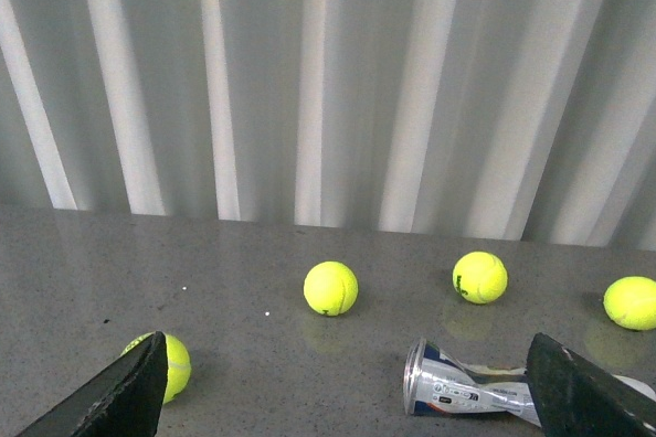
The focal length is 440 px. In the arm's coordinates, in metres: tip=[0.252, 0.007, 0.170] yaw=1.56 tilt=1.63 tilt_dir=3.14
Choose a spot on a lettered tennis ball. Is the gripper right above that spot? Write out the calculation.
Lettered tennis ball: at (331, 283)
Spot straight below the gripper: below the image
Offset right in the image ≈ 0.030 m
Offset up in the image ≈ 0.379 m
Image right, in the arm's axes = (cos(yaw), sin(yaw)) = (cos(1.56), sin(1.56)) = (0.011, 1.000)
Image up, in the arm's axes = (-sin(yaw), cos(yaw)) = (-1.000, 0.011)
Move = offset right × image right + offset up × image up = 0.030 × (0.011, 1.000) + 0.379 × (-1.000, 0.011) = (-0.379, 0.034) m
New position = tip + move = (0.252, 0.007) + (-0.379, 0.034) = (-0.127, 0.041) m
Distance to move = √((-0.379)² + 0.034²) = 0.381 m
Lined up (within 0.02 m)? 0.381 ≥ 0.02, so no
